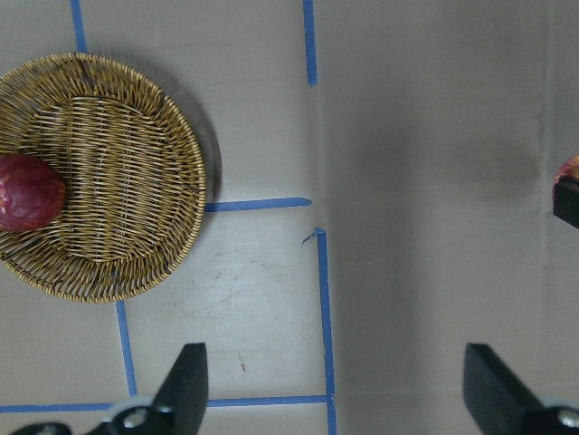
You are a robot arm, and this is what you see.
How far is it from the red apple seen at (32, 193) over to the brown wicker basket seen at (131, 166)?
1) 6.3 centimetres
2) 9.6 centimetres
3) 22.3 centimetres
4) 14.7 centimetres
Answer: 2) 9.6 centimetres
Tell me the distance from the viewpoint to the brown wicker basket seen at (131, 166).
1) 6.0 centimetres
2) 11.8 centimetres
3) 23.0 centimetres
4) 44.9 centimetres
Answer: 4) 44.9 centimetres
